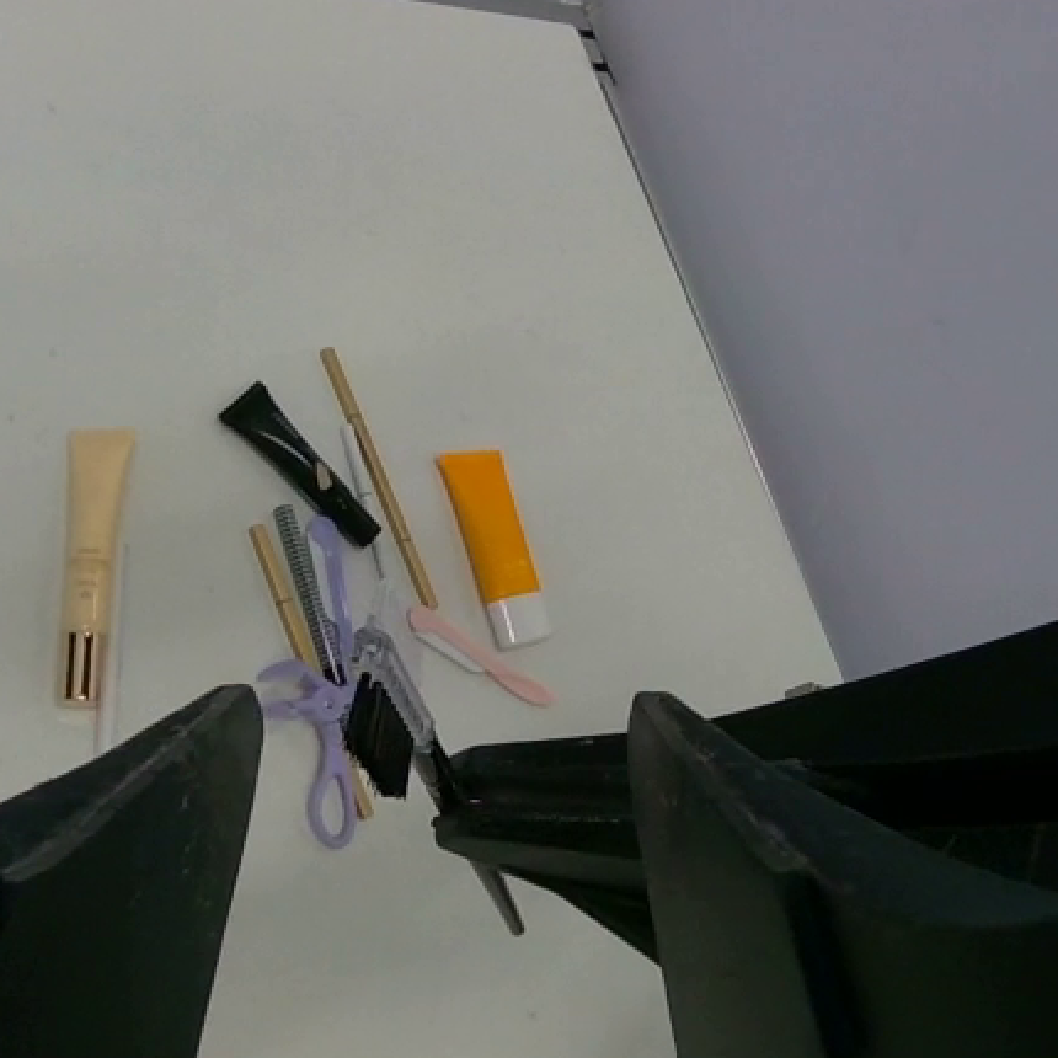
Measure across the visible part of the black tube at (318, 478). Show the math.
True size: about 9.6 cm
Edge pixels: (237, 397), (374, 534)
Size in pixels = sqrt((374 - 237)^2 + (534 - 397)^2) = 194 px
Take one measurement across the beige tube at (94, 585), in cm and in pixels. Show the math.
True size: about 12.5 cm
Edge pixels: (88, 705), (102, 428)
Size in pixels = sqrt((102 - 88)^2 + (705 - 428)^2) = 277 px
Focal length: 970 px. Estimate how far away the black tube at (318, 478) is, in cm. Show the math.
Depth = focal length * true size / size in pixels = 970 * 9.6 / 194 = 48.0 cm
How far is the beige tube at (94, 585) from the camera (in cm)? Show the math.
Depth = focal length * true size / size in pixels = 970 * 12.5 / 277 = 43.8 cm
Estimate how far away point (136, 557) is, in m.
0.43
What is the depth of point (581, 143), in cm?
70.6
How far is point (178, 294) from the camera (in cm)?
47.8
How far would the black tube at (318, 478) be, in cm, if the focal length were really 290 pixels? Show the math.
Depth = focal length * true size / size in pixels = 290 * 9.6 / 194 = 14.4 cm
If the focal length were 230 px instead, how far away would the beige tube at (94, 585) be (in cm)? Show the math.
Depth = focal length * true size / size in pixels = 230 * 12.5 / 277 = 10.4 cm
